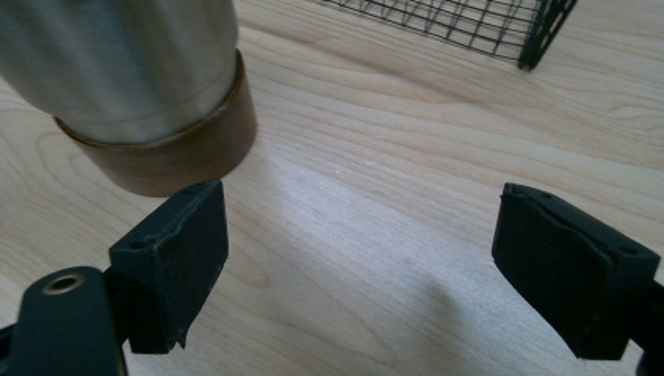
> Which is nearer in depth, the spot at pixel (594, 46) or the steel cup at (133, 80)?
steel cup at (133, 80)
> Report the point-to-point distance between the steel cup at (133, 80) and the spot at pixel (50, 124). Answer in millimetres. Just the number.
101
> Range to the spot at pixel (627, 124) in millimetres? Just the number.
159
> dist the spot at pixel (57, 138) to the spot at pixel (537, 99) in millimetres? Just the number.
226
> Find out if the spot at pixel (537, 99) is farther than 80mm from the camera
yes
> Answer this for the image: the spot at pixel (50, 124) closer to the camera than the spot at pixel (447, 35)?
yes
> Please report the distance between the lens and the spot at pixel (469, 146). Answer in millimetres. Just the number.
151
